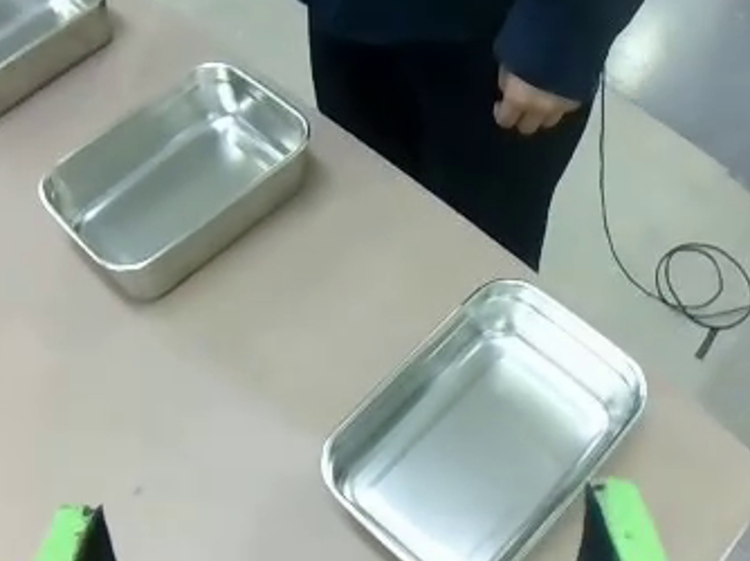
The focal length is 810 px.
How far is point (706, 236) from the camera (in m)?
1.631
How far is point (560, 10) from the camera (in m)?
0.636
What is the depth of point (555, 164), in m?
1.001
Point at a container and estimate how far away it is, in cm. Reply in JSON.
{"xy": [472, 447], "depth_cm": 50.6}
